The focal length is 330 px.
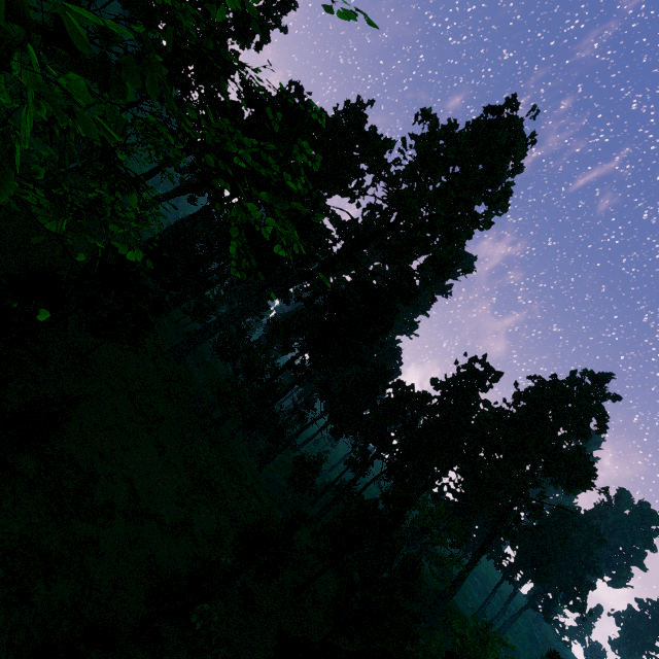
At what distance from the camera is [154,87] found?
305 cm

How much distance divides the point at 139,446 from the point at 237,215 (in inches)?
770

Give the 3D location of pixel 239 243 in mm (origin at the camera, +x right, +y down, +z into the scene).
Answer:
(-1698, -1621, 6211)

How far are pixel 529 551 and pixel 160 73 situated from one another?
303 ft

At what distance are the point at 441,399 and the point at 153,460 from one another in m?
43.1

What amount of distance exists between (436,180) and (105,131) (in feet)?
133

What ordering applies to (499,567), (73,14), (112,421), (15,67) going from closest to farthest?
1. (73,14)
2. (15,67)
3. (112,421)
4. (499,567)

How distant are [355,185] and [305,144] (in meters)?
28.3

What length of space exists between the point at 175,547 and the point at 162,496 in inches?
116

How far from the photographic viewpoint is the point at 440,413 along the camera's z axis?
47875 millimetres

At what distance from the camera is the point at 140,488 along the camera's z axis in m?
17.3

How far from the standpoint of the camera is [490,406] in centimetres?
6075

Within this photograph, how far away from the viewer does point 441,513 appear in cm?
4706

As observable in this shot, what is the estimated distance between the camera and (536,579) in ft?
212

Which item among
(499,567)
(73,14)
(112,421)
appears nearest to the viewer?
(73,14)

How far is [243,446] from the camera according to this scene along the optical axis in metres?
46.5

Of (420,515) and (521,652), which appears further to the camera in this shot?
(521,652)

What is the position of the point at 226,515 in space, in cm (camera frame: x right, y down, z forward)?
(-768, 1379, 2445)

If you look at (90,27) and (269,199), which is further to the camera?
(90,27)

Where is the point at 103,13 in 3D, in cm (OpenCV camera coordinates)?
(-5085, -7100, 7412)

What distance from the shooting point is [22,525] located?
10.4 meters

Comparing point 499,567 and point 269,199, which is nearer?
point 269,199

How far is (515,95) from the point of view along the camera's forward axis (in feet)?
146
